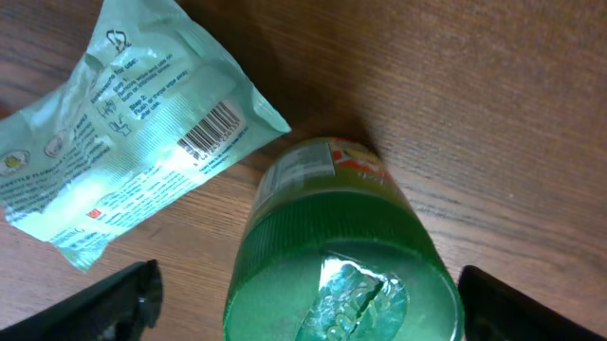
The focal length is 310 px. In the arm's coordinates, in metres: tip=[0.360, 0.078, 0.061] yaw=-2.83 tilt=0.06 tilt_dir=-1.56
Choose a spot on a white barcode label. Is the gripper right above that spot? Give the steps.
White barcode label: at (218, 128)
Going straight down, the gripper lands at: (300, 282)
Error right in the picture ≈ -0.031 m
Error up in the picture ≈ 0.038 m
Picture right, in the arm's axes = (cos(yaw), sin(yaw)) = (cos(-2.83), sin(-2.83)) = (-0.952, -0.307)
Picture up, in the arm's axes = (-sin(yaw), cos(yaw)) = (0.307, -0.952)
Move = error right * picture right + error up * picture up = -0.031 * (-0.952, -0.307) + 0.038 * (0.307, -0.952) = (0.041, -0.027) m
Target = tip + move = (0.360, 0.078) + (0.041, -0.027) = (0.401, 0.051) m
Distance to move = sqrt(0.041^2 + (-0.027)^2) = 0.049 m
Lined up (within 0.02 m)? 0.049 >= 0.02, so no
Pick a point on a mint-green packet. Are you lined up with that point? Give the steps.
Mint-green packet: at (158, 114)
Going straight down, the gripper lands at: (300, 282)
Error right in the picture ≈ -0.050 m
Error up in the picture ≈ 0.046 m
Picture right, in the arm's axes = (cos(yaw), sin(yaw)) = (cos(-2.83), sin(-2.83)) = (-0.952, -0.307)
Picture up, in the arm's axes = (-sin(yaw), cos(yaw)) = (0.307, -0.952)
Move = error right * picture right + error up * picture up = -0.050 * (-0.952, -0.307) + 0.046 * (0.307, -0.952) = (0.062, -0.028) m
Target = tip + move = (0.360, 0.078) + (0.062, -0.028) = (0.422, 0.050) m
Distance to move = sqrt(0.062^2 + (-0.028)^2) = 0.068 m
Lined up (within 0.02 m)? 0.068 >= 0.02, so no
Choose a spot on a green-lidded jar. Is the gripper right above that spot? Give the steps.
Green-lidded jar: at (342, 278)
Going straight down, the gripper lands at: (300, 282)
Error right in the picture ≈ 0.011 m
Error up in the picture ≈ 0.014 m
Picture right, in the arm's axes = (cos(yaw), sin(yaw)) = (cos(-2.83), sin(-2.83)) = (-0.952, -0.307)
Picture up, in the arm's axes = (-sin(yaw), cos(yaw)) = (0.307, -0.952)
Move = error right * picture right + error up * picture up = 0.011 * (-0.952, -0.307) + 0.014 * (0.307, -0.952) = (-0.006, -0.017) m
Target = tip + move = (0.360, 0.078) + (-0.006, -0.017) = (0.354, 0.061) m
Distance to move = sqrt((-0.006)^2 + (-0.017)^2) = 0.018 m
Lined up (within 0.02 m)? 0.018 < 0.02, so yes
